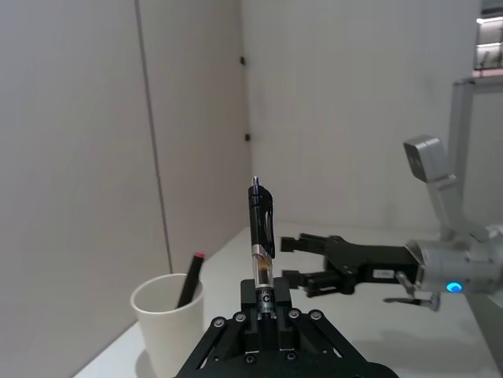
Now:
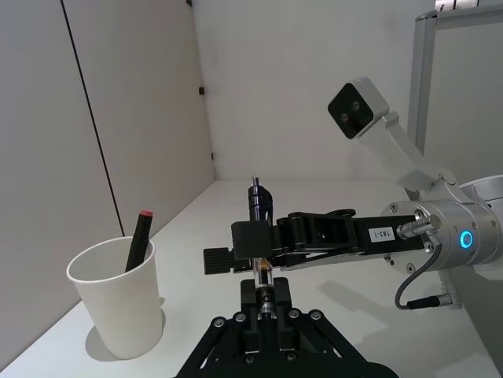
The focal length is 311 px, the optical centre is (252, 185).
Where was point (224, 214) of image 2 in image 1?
hidden
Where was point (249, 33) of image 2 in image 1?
[294, 89]
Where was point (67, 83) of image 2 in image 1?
[141, 136]
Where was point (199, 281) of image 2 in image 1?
hidden
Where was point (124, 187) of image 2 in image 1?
[175, 225]
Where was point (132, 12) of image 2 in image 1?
[195, 75]
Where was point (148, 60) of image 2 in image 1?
[204, 113]
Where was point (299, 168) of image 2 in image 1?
[335, 215]
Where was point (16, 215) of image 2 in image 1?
[92, 247]
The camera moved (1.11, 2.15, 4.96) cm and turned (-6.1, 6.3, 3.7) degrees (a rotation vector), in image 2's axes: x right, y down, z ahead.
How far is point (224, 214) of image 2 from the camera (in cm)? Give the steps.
Match in image 1: hidden, so can't triangulate
Depth by eye: about 67.8 cm
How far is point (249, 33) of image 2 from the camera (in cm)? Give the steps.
Match in image 1: (294, 89)
Lens distortion: small
With the camera's turn undone = (294, 89) rotated by (6.1, -6.3, -3.7) degrees = (253, 51)
Shift in y = 51 - 33 = 18 px
Pixels from centre = 51 - 185 = -134 px
Depth = (focal length * move down - pixels from centre * move ahead) / shift = (311 * 2.15 - (-134) * 4.96) / 18 = (668.65 - (-664.64)) / 18 = 1333.29 / 18 = 74.1 cm
